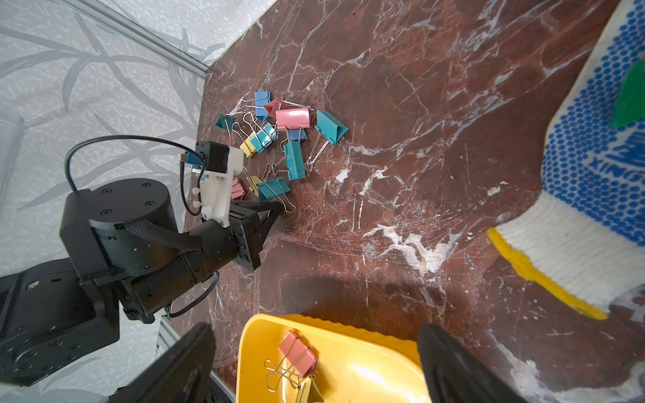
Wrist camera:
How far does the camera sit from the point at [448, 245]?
Close to 205 mm.
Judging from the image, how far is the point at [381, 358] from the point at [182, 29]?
It's about 817 mm.
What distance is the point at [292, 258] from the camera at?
337 mm or so.
